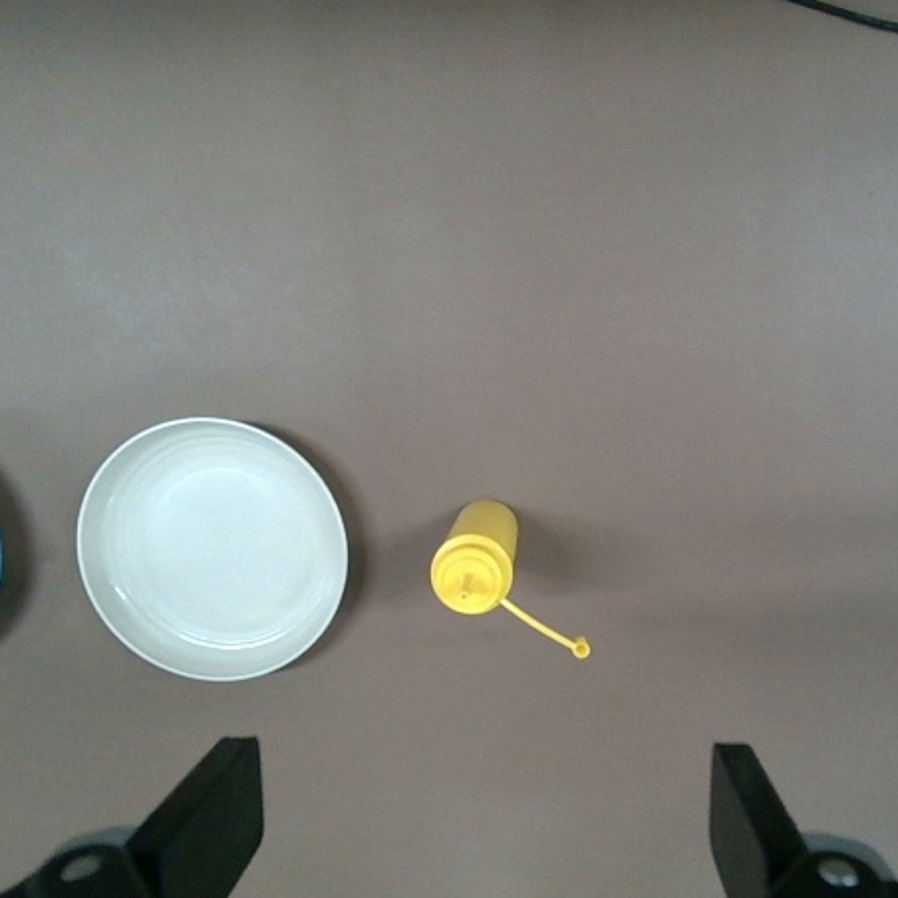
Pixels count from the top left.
**Question:** my fingertips and the yellow squeeze bottle @ 473,561: how far apart? Answer in centimeters. A rough figure will do. Leave out the unit.
**Answer:** 28

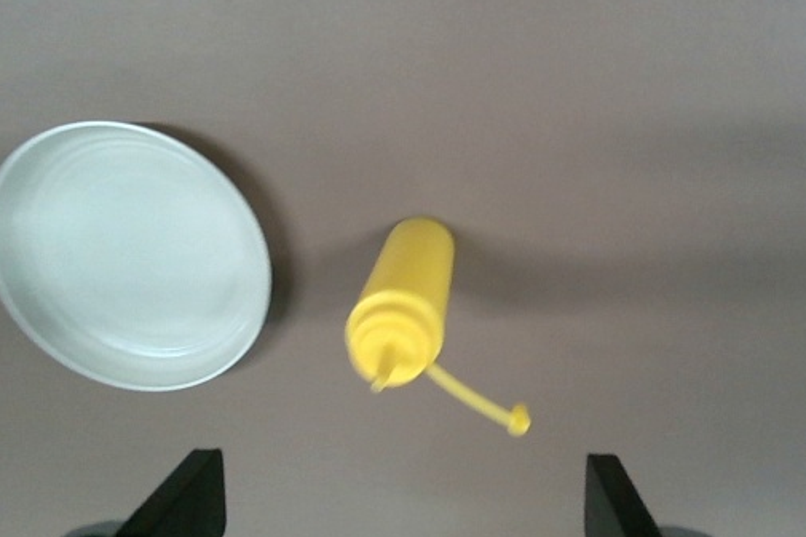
**Question:** my fingertips and the yellow squeeze bottle @ 395,323: how far apart? Answer in centimeters. A rough figure will do. Leave out the unit.
**Answer:** 13

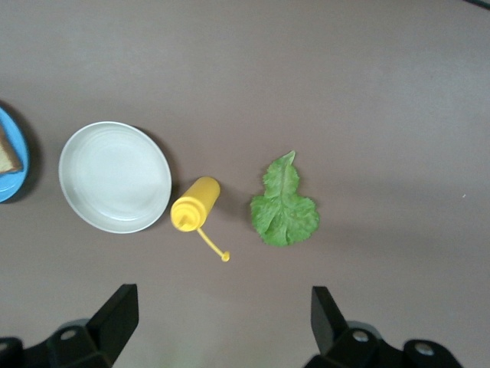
**Question:** my fingertips and the leaf @ 285,216: how far apart? Answer in centimeters. A rough figure will do. Leave out the unit.
**Answer:** 36

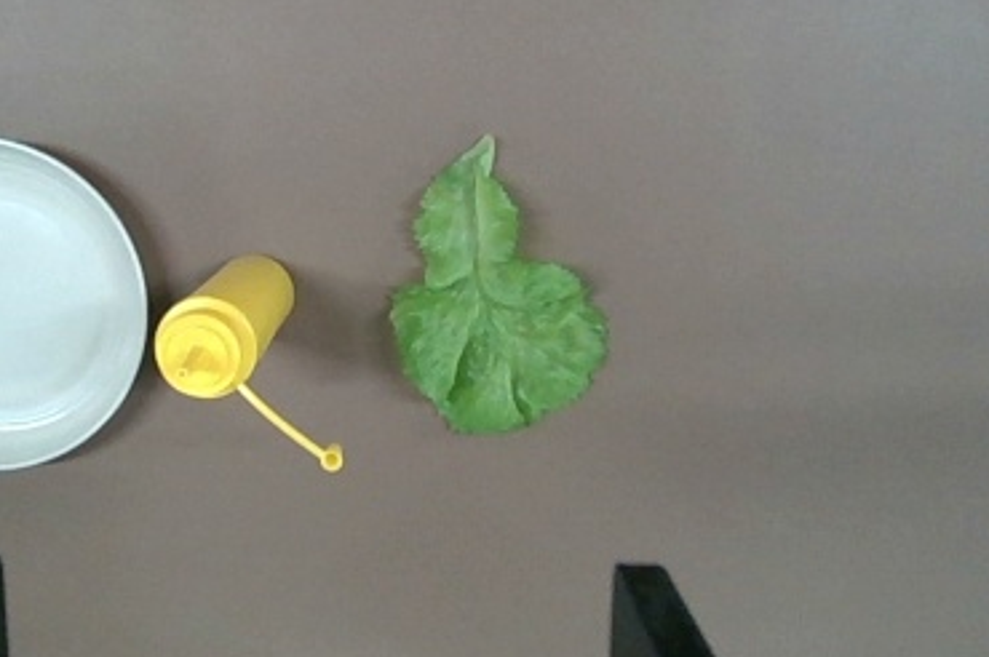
**Question:** my fingertips and the yellow squeeze bottle @ 215,335: how far apart? Answer in centimeters. A rough figure will do. Leave out the unit.
**Answer:** 31

